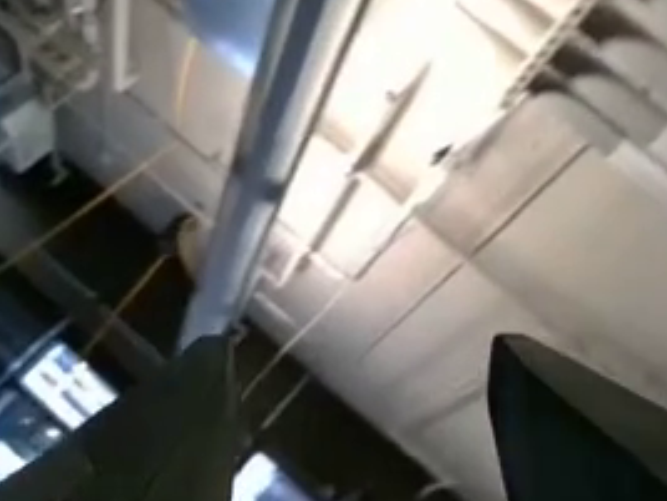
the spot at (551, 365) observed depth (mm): 94
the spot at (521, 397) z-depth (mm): 95
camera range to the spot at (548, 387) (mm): 88
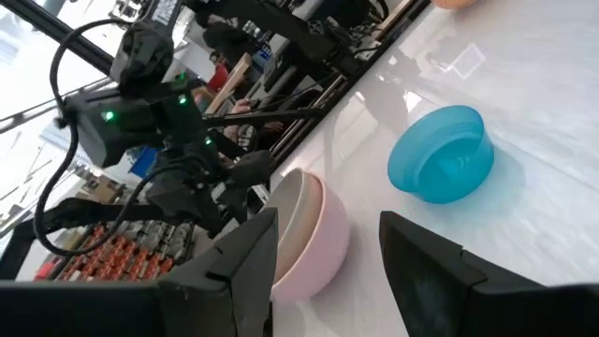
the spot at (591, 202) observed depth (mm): 229
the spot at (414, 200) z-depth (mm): 366
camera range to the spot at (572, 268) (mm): 214
